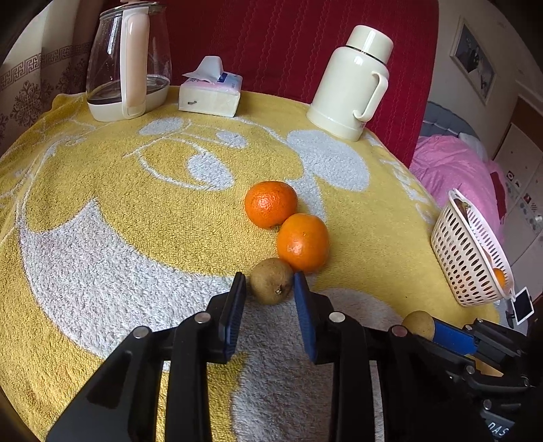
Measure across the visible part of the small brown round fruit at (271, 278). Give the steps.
Real span ~ 2.8 cm
Opposite edges: (271, 258), (271, 305)
Span in pixels = 305 - 258 = 47 px
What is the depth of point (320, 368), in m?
0.103
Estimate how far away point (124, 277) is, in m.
0.107
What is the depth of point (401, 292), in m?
0.157
